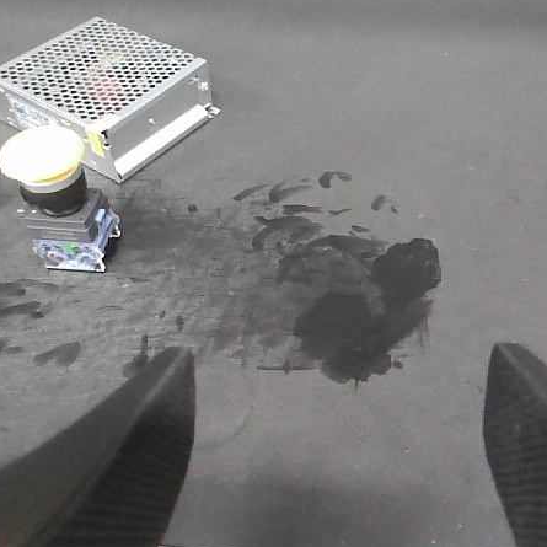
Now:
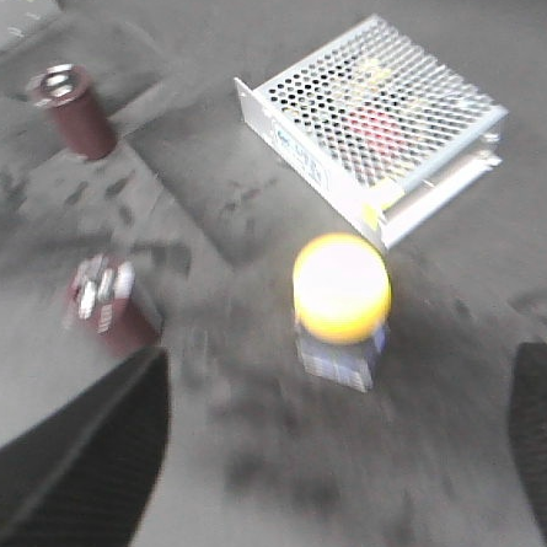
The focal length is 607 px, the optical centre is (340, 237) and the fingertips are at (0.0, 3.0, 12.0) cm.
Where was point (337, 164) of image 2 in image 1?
[62, 110]
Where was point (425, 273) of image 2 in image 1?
[159, 190]
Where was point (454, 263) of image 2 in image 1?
[184, 180]
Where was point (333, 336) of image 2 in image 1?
[42, 184]
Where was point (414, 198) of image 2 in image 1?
[141, 133]
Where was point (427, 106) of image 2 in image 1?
[142, 65]
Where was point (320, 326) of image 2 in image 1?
[30, 181]
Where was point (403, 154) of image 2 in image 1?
[122, 97]
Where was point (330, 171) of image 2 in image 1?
[57, 118]
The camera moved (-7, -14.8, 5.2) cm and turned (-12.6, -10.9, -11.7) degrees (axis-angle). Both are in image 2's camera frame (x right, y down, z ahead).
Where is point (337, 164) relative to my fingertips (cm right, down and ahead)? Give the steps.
Match in image 1: (62, 110)
Lens distortion: small
With the camera's turn undone = (62, 110) rotated by (12.6, 10.9, 11.7) degrees = (220, -70)
Disparity in y = -70 - 164 = -234 px
Pixels from centre = -70 - 237 = -307 px
Depth = (focal length * move down - pixels from centre * move ahead) / disparity = (607 * (-14.8) - (-307) * 5.2) / (-234) = (-8983.6 - (-1596.4)) / (-234) = -7387.2 / (-234) = 31.6 cm
Right of the camera = (x - centre x) * depth / focal length = (337 - 340) * 31.6 / 607 = -0.2 cm
Down from the camera = (y - centre y) * depth / focal length = (164 - 237) * 31.6 / 607 = -3.8 cm
Offset = (right, down, depth) - fingertips = (-0.2, -3.8, 31.6) - (0.0, 3.0, 12.0) = (-0.2, -6.8, 19.6) cm
Would the fingertips close on that exact spot? no
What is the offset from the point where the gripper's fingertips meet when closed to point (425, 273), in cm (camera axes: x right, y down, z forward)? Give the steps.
Match in image 1: (159, 190)
Lens distortion: small
With the camera's turn undone = (159, 190) rotated by (12.6, 10.9, 11.7) degrees = (301, 31)
Disparity in y = 31 - 273 = -242 px
Pixels from centre = 31 - 237 = -206 px
Depth = (focal length * move down - pixels from centre * move ahead) / disparity = (607 * (-14.8) - (-206) * 5.2) / (-242) = (-8983.6 - (-1071.2)) / (-242) = -7912.4 / (-242) = 32.7 cm
Right of the camera = (x - centre x) * depth / focal length = (425 - 340) * 32.7 / 607 = 4.6 cm
Down from the camera = (y - centre y) * depth / focal length = (273 - 237) * 32.7 / 607 = 1.9 cm
Offset = (right, down, depth) - fingertips = (4.6, 1.9, 32.7) - (0.0, 3.0, 12.0) = (4.6, -1.1, 20.7) cm
Would the fingertips close on that exact spot? no
